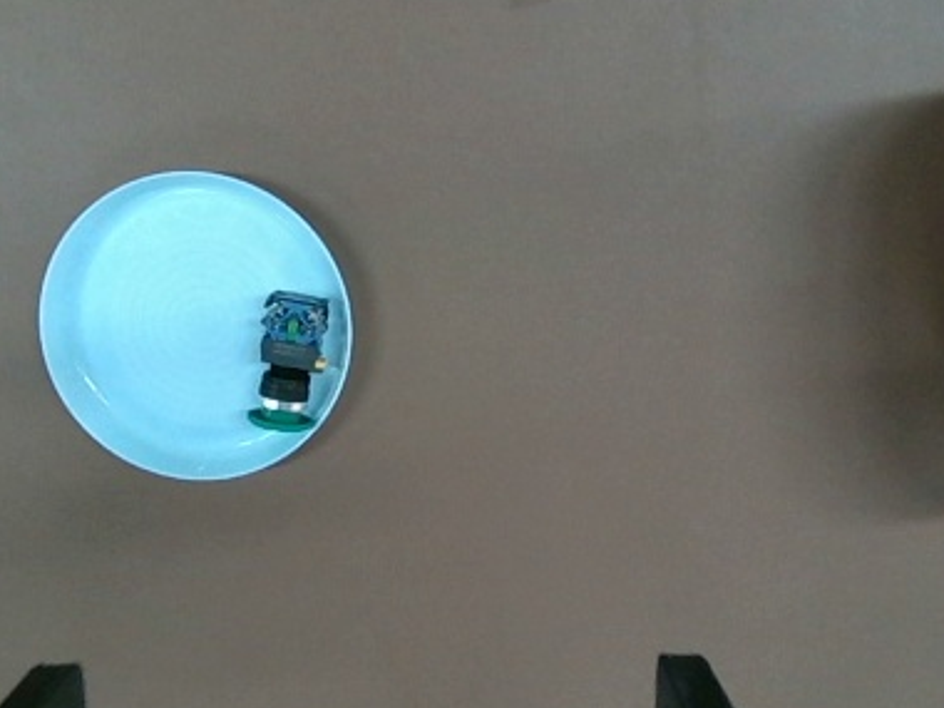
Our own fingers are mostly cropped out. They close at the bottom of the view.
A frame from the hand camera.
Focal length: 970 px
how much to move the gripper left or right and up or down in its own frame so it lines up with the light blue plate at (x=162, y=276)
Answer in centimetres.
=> 15.4cm to the left / 4.6cm up
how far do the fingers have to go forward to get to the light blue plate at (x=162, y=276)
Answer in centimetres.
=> 41.6cm
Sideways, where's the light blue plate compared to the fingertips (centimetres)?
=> 15.4cm to the left
